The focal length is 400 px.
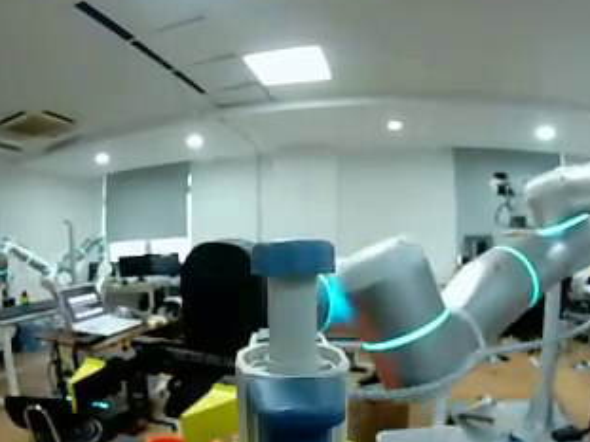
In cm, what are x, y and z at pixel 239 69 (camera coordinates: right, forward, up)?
(-44.1, 315.7, 127.2)

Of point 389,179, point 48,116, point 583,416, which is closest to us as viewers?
point 583,416

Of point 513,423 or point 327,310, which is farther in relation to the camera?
point 513,423

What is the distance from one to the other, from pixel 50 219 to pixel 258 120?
336.1cm

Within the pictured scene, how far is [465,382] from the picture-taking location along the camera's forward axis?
308.1cm

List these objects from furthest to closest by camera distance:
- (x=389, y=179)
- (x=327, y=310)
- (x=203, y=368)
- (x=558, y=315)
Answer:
(x=389, y=179)
(x=558, y=315)
(x=327, y=310)
(x=203, y=368)

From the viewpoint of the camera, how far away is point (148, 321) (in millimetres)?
2194

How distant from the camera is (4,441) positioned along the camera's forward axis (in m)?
1.815

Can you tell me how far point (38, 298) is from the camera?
413.8 centimetres

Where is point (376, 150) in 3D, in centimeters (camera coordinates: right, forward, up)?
(108.3, 530.0, 96.3)

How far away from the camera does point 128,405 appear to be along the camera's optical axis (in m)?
2.349

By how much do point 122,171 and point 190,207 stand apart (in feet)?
4.514

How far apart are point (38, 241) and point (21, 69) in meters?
3.134

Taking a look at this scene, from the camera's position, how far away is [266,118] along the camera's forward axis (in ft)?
13.378

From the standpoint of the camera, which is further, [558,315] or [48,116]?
[48,116]

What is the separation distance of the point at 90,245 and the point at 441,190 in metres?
4.270

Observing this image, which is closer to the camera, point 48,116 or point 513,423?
point 513,423

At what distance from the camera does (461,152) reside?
5.153 metres

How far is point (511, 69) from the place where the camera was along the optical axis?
9.246 ft

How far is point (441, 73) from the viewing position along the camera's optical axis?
311.1cm

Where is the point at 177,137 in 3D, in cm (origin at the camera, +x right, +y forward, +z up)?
(-134.9, 451.1, 100.8)

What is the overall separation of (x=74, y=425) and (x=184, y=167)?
495.2cm

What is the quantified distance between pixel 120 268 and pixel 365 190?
12.427ft
